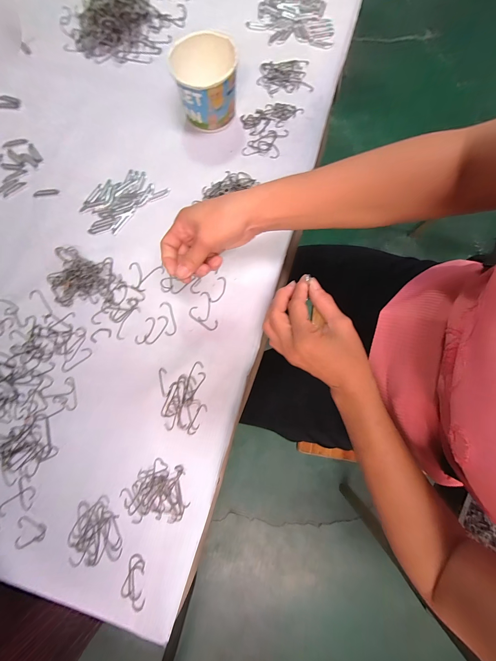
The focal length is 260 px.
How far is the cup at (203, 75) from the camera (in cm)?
38.4
